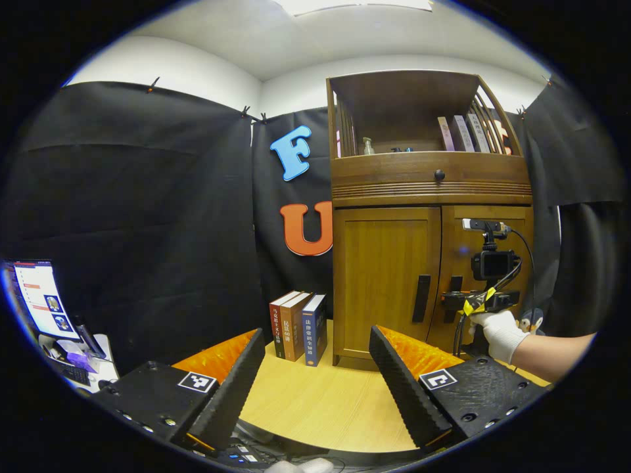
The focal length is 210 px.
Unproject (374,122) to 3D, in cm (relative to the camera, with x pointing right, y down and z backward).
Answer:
(25.1, -56.3, -76.4)

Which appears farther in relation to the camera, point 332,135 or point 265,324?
point 265,324

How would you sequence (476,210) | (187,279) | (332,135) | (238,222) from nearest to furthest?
(476,210)
(332,135)
(187,279)
(238,222)

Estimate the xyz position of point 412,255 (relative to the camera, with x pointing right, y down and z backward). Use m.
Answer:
(0.224, 0.050, -0.449)

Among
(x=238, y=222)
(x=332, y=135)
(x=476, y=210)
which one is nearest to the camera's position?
(x=476, y=210)

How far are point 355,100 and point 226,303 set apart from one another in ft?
3.72

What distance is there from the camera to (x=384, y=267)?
1.568 ft

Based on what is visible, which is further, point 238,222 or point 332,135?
point 238,222

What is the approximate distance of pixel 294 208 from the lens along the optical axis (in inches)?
40.61

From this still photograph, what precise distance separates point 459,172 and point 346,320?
516 mm

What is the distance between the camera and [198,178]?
78.9cm

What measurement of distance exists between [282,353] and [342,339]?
23.2cm

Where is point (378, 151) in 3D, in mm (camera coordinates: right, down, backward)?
(263, -405, -786)

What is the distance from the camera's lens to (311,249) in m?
1.02

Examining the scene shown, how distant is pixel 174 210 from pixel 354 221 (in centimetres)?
70.1

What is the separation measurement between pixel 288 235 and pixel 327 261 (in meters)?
0.24

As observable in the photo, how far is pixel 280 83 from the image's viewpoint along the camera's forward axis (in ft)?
4.08

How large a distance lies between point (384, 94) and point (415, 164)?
0.42m

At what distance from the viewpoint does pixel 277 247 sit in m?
1.06

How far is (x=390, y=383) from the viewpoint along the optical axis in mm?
91

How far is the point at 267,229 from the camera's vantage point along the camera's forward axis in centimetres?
106.0

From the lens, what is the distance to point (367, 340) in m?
0.52

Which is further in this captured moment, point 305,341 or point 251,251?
point 251,251
